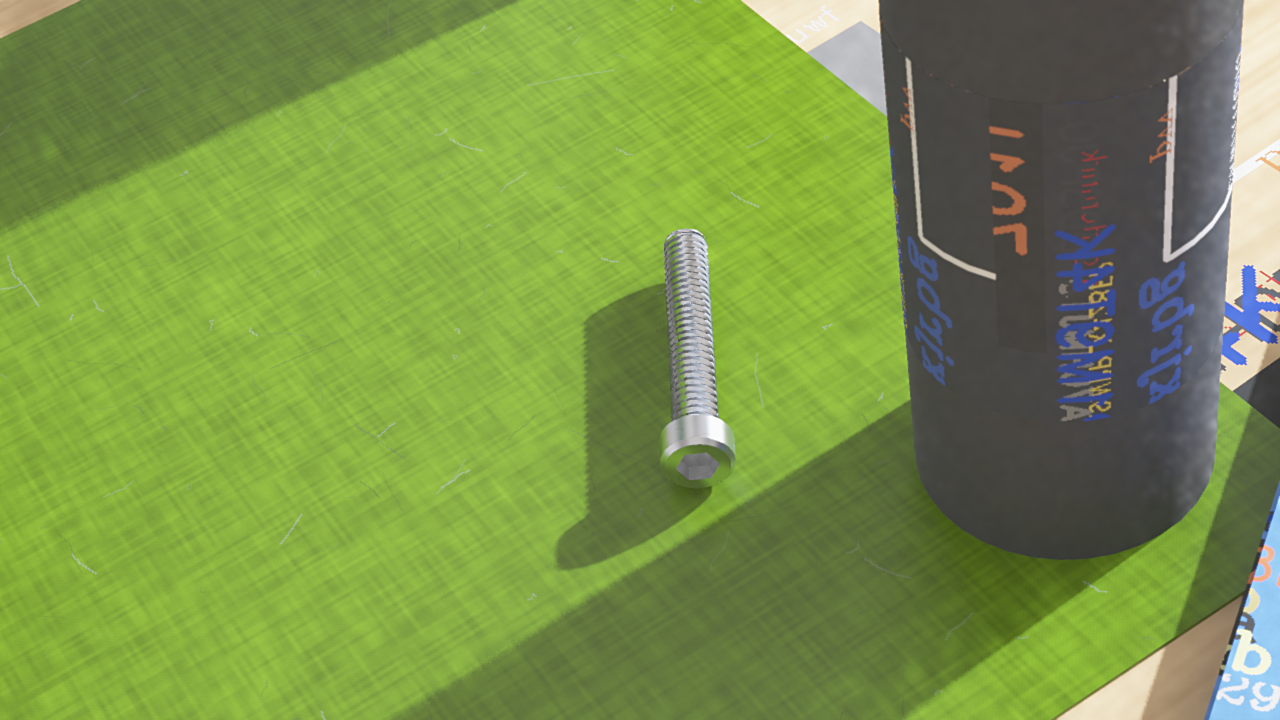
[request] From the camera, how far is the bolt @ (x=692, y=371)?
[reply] Somewhere near 472 mm.
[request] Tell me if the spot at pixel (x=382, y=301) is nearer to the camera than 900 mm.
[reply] Yes.
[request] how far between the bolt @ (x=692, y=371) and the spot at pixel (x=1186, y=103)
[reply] Looks like 139 mm.
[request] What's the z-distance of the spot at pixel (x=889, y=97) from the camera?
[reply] Maybe 388 mm.
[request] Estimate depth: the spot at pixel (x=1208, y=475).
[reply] Looks like 446 mm.
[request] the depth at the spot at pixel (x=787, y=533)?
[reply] Its depth is about 454 mm.
